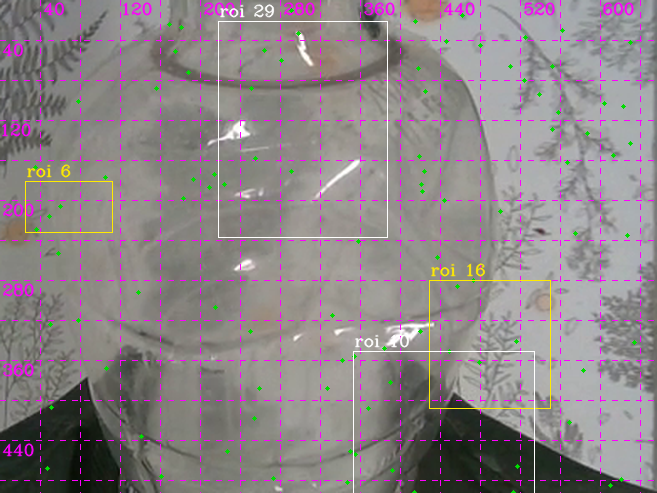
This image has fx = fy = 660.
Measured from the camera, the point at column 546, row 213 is 30 cm away.
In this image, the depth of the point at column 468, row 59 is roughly 31 cm.
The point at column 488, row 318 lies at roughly 29 cm from the camera.
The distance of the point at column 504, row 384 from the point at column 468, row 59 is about 15 cm.
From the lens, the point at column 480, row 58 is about 31 cm away.
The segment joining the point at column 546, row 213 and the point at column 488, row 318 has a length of 5 cm.
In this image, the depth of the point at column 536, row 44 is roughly 31 cm.
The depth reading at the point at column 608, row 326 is 29 cm.
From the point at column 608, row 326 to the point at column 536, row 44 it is 13 cm.
